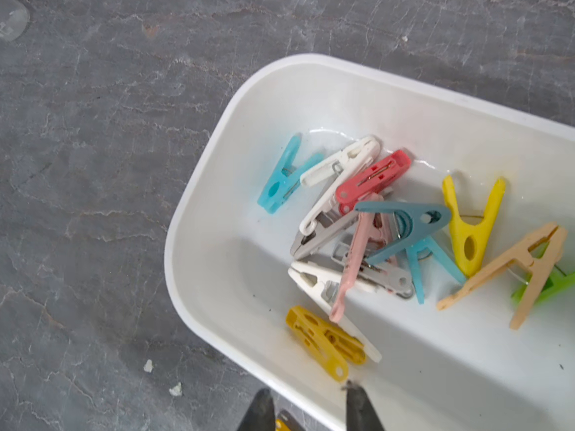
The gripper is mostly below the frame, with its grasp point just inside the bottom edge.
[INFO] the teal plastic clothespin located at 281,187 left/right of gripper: left
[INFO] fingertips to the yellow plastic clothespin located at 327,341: 4 in
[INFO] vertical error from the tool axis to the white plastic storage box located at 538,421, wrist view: down 3 in
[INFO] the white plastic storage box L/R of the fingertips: right
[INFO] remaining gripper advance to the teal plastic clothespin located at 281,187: 6 in
